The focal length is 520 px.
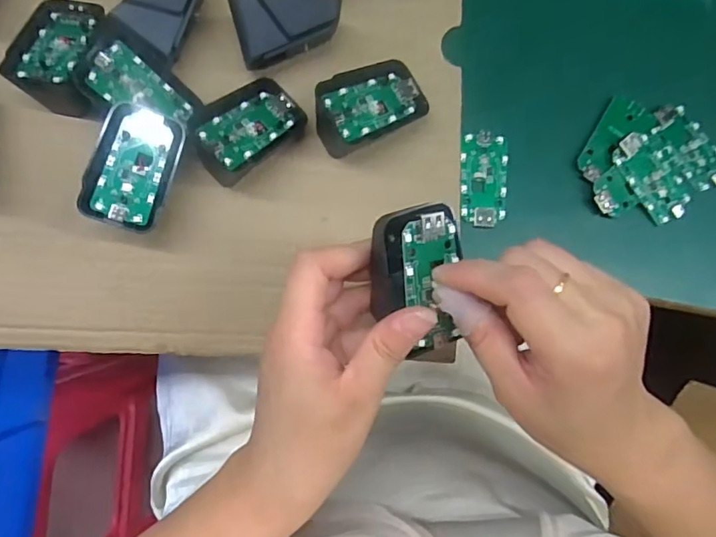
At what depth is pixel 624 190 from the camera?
35.7cm

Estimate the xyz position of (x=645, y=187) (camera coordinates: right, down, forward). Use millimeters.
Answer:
(189, -54, 359)

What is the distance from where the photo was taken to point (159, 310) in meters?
0.33

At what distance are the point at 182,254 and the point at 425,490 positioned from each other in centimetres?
21.1

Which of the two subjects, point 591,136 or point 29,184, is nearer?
point 29,184

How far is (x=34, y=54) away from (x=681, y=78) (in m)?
0.42

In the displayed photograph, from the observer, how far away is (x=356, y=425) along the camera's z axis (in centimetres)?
22.9

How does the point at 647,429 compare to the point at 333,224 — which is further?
the point at 333,224

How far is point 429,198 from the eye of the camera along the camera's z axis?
346 millimetres

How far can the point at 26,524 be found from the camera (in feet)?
1.71

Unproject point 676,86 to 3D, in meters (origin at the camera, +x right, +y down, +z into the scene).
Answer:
(0.216, -0.124, 0.372)

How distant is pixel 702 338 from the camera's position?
24.91 inches

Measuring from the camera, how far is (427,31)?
36.2cm

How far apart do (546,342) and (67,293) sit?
28.4 cm

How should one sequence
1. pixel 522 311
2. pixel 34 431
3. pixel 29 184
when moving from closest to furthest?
1. pixel 522 311
2. pixel 29 184
3. pixel 34 431

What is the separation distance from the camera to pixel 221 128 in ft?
1.01

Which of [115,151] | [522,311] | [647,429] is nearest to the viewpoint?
[522,311]

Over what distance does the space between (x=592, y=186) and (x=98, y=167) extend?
12.17 inches

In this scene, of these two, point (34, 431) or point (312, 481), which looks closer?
point (312, 481)

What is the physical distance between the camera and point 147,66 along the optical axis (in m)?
0.31

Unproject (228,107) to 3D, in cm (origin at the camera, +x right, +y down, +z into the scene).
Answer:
(-8.0, -9.8, 31.5)

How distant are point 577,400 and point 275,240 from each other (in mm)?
200

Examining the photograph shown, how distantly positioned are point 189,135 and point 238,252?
0.08 metres
